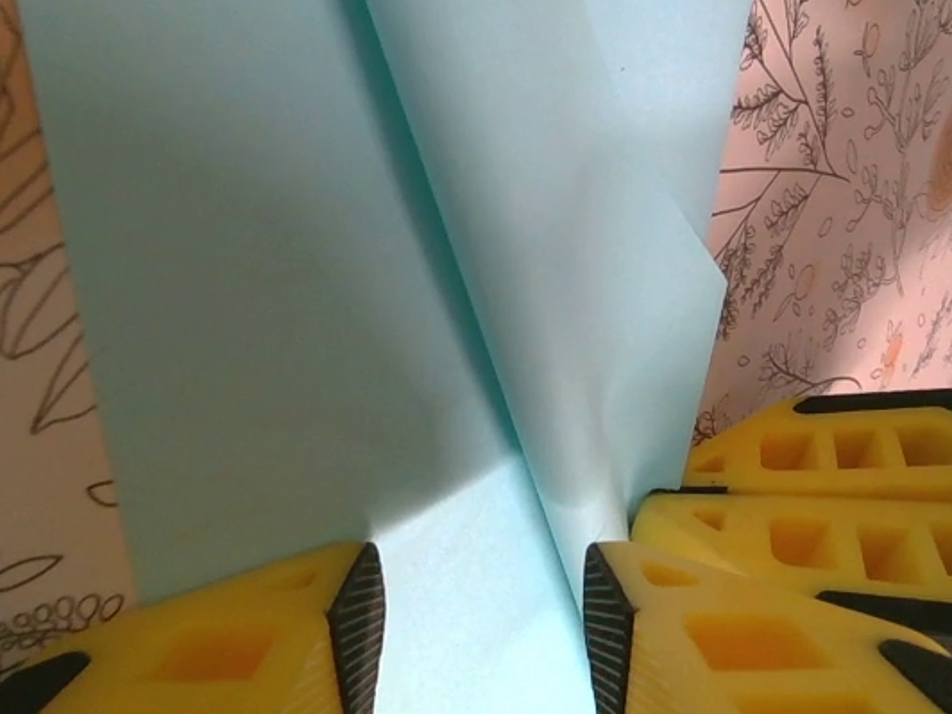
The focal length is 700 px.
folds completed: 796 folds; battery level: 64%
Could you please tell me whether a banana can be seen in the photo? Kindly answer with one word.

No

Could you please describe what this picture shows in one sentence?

A yellow and black gripper is positioned over a folded sheet of pale blue paper lying on a pinkish surface printed with line drawings of plants.

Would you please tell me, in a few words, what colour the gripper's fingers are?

Yellow with black tips

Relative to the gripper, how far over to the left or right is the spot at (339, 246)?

Left by 1.6 cm.

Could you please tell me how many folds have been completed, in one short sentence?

796 folds have been completed.

